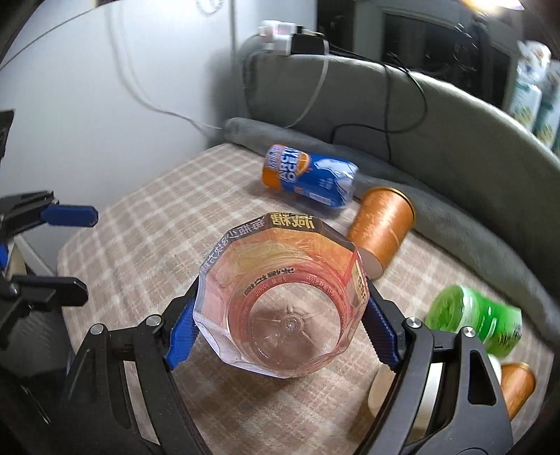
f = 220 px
Distance of the point at x=186, y=362 from the lens? It's roughly 0.147 meters from the lens.
What's the difference between how far the point at x=216, y=135 is and how far the point at x=150, y=300 is from the camera? Around 0.301 meters deeper.
what is distance between the point at x=126, y=244 and the point at x=348, y=163 Somewhere around 0.316 meters.
If you measured straight from the point at x=150, y=300 to the point at x=359, y=306 with a ruler, what would you get? 0.208 meters or so.
